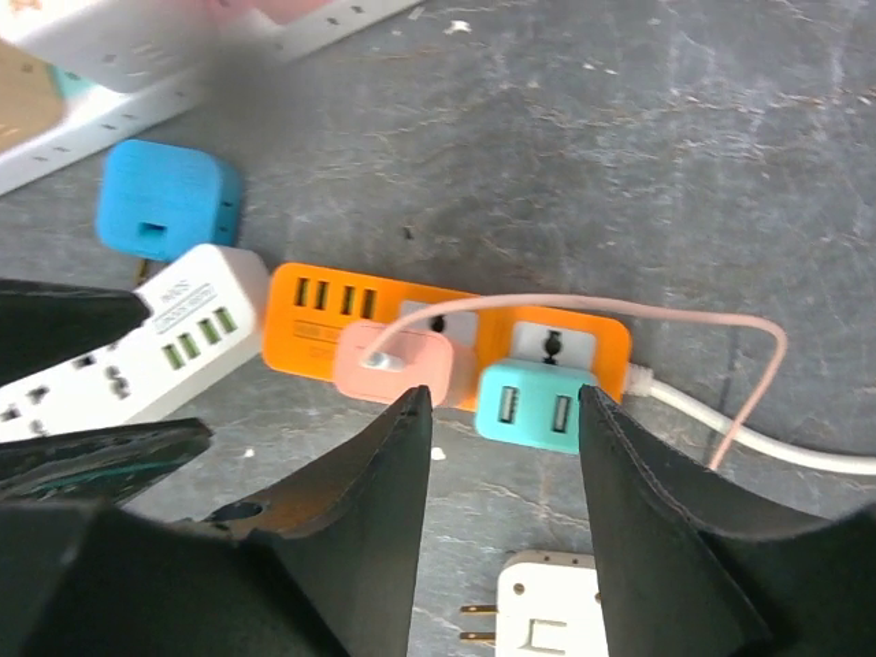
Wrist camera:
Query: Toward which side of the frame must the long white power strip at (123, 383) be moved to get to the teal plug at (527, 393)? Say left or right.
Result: right
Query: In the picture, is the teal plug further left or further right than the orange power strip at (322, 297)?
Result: right
